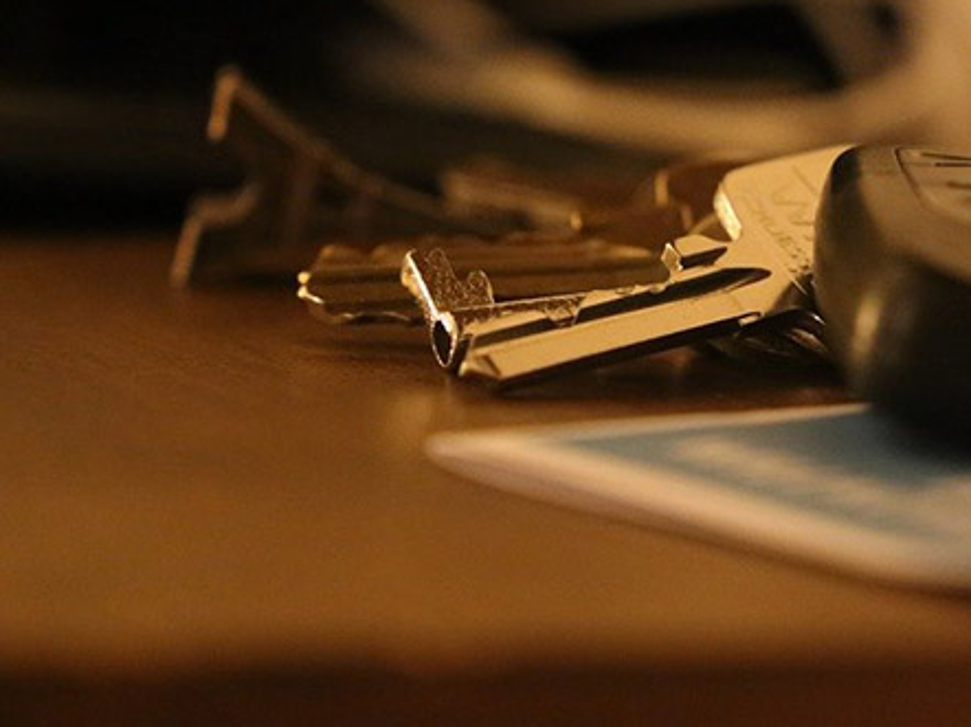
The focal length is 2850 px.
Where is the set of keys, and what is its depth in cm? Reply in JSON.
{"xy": [822, 277], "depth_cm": 32.8}
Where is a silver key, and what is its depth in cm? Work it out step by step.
Location: (644, 310)
Edge pixels: (433, 350), (811, 236)
Span in the image = √((811 − 433)² + (350 − 236)²) = 395 px
Actual span ≈ 4.9 cm
Depth = focal length × actual span ÷ span in the image = 2850 × 4.9 ÷ 395 = 35.4 cm
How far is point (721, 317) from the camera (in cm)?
34.8
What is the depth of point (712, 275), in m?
0.35
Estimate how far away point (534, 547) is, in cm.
28.2
